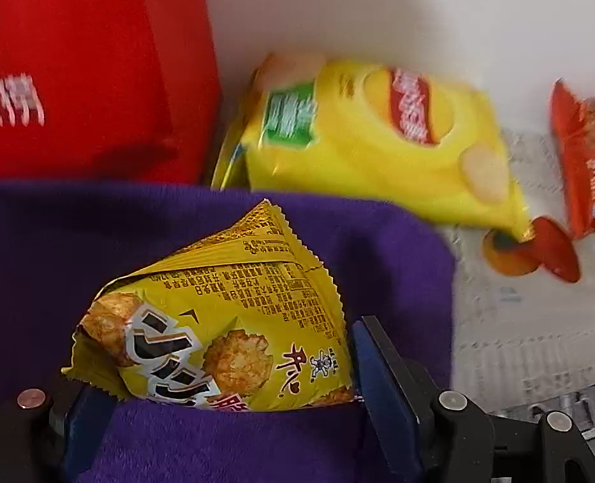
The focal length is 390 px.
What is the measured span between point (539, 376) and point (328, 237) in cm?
13.7

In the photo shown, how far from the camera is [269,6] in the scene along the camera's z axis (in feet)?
0.73

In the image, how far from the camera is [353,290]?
0.594ft

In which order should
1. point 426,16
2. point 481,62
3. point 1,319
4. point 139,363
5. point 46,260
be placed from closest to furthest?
point 139,363
point 1,319
point 46,260
point 426,16
point 481,62

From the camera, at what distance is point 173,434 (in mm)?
148

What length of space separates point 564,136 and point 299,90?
0.682 feet

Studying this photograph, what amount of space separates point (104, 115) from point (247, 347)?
128mm

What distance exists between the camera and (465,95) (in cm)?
23.2

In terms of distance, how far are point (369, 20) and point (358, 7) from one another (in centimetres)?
1.2

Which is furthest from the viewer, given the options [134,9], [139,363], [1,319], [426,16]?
[426,16]

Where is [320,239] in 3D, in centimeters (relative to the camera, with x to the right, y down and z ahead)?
(1.1, -0.1, 18.6)

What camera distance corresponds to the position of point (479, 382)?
0.17 m

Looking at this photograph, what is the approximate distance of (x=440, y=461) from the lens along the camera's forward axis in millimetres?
63

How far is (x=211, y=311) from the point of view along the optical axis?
0.271 feet

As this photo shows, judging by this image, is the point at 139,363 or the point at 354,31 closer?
the point at 139,363

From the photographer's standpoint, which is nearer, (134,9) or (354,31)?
(134,9)

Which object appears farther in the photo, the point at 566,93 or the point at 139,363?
the point at 566,93

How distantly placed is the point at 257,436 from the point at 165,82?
0.501ft

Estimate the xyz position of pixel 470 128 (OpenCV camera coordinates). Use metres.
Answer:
(0.108, -0.067, 0.218)

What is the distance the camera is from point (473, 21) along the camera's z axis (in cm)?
22.6

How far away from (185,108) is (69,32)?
7.1cm

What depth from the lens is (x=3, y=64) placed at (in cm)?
12.6

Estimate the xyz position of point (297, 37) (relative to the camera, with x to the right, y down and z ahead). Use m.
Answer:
(0.003, -0.137, 0.242)
